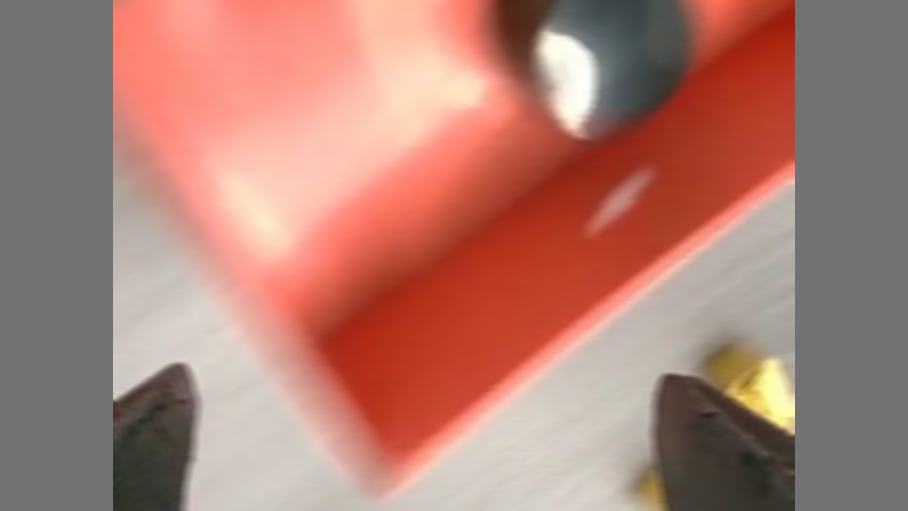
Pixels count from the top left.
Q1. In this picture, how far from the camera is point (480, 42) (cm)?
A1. About 25.4 cm.

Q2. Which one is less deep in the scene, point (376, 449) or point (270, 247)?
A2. Point (376, 449).

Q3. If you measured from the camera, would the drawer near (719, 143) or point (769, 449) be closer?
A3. Point (769, 449).

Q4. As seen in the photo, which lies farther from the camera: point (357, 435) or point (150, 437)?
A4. Point (357, 435).

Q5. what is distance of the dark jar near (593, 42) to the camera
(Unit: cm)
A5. About 23.2 cm.

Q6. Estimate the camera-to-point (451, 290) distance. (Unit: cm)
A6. About 25.2 cm.

